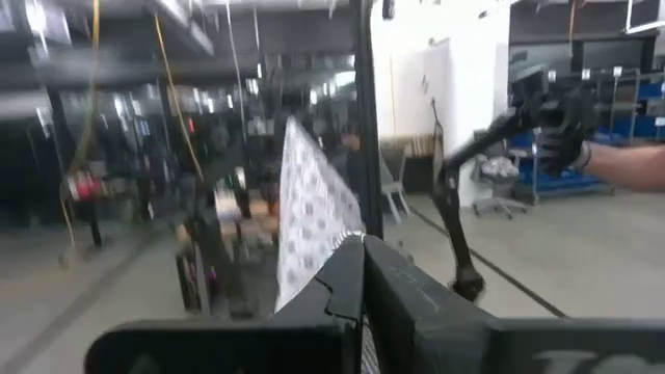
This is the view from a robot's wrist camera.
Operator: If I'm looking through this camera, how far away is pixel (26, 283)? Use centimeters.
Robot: 323.8 centimeters
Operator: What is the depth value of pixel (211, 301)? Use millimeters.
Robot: 2420 millimeters
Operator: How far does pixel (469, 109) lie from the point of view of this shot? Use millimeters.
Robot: 4311 millimeters
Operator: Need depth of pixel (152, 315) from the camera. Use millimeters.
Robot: 2613 millimeters
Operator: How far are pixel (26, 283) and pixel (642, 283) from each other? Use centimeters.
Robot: 556.1 centimeters
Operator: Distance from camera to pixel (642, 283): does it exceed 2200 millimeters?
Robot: yes
